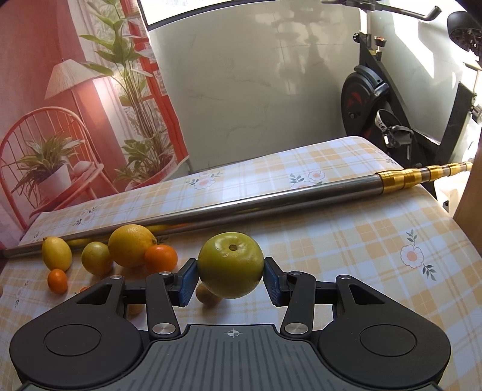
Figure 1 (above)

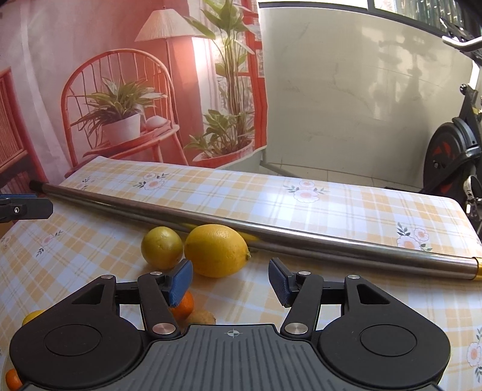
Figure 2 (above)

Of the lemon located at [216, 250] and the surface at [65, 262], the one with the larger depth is the surface at [65, 262].
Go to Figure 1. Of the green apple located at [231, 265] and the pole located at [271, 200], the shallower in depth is the green apple.
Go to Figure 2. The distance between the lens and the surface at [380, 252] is 192 millimeters.
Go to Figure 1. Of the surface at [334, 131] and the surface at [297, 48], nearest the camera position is the surface at [297, 48].
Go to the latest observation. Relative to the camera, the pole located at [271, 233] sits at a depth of 233 millimeters.
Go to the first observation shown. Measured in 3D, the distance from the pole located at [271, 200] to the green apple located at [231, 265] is 156 millimeters.
